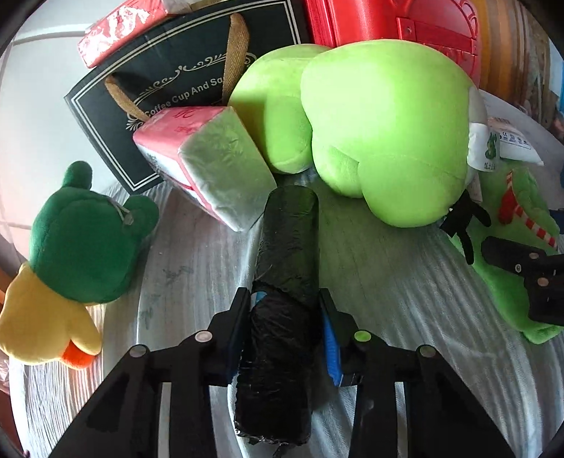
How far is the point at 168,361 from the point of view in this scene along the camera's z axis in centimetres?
6.4

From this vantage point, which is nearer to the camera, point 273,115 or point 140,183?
point 273,115

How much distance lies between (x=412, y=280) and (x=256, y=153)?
131 millimetres

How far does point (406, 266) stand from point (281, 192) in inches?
3.80

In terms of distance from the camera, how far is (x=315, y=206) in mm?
149

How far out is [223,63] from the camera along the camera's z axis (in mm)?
177

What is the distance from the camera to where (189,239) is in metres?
0.179

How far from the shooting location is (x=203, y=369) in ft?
0.201

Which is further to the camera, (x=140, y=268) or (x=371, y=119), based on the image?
(x=140, y=268)

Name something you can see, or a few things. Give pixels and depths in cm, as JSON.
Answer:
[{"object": "black gift bag", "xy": [179, 86], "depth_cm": 18.1}, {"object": "black folded umbrella", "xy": [284, 282], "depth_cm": 10.5}, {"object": "big lime-green plush", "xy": [383, 130], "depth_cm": 9.7}, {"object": "pink tissue pack", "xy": [205, 162], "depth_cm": 11.9}]

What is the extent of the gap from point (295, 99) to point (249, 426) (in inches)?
6.85

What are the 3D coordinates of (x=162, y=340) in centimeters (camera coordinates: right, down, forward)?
(-8.4, 7.8, 12.6)

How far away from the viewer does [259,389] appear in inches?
2.82

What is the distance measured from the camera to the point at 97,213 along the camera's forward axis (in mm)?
132

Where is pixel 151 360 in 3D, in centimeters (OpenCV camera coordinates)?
(-4.9, 4.8, 6.2)

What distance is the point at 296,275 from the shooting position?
0.109 metres

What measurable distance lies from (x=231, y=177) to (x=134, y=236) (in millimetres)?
99
